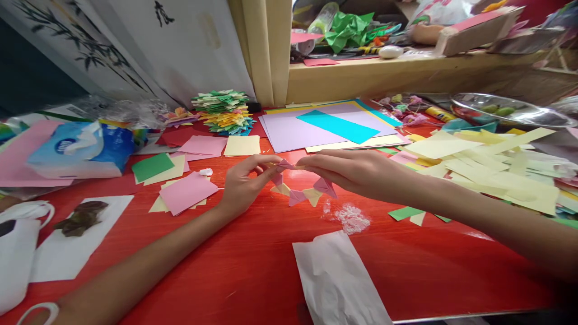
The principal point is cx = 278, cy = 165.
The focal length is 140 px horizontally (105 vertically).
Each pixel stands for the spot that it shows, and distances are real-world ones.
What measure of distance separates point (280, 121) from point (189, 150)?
25.4cm

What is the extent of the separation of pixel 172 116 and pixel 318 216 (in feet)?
1.59

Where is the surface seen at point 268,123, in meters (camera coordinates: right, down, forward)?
(-0.027, -0.157, 0.400)

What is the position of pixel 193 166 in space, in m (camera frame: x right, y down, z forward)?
(-0.179, 0.002, 0.302)

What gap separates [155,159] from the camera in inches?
12.64

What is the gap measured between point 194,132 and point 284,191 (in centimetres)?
32.5

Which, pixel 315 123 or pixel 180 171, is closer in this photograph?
pixel 180 171

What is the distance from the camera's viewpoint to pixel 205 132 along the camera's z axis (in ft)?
1.24

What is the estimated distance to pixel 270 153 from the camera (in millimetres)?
322

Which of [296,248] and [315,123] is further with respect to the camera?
[315,123]

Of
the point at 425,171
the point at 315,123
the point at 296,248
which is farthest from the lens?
the point at 315,123

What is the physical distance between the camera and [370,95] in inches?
18.95

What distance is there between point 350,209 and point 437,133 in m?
0.30

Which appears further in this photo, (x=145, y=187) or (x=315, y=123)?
(x=315, y=123)

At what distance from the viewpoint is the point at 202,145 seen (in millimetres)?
340

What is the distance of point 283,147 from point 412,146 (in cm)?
27.2

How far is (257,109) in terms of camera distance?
0.46 meters

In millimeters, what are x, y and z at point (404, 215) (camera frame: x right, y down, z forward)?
(185, 96, 210)

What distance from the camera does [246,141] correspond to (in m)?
0.34

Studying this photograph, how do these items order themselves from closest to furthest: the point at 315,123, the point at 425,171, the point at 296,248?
the point at 296,248 → the point at 425,171 → the point at 315,123

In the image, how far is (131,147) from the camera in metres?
0.32

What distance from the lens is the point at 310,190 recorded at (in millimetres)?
201

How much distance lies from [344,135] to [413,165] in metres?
0.16
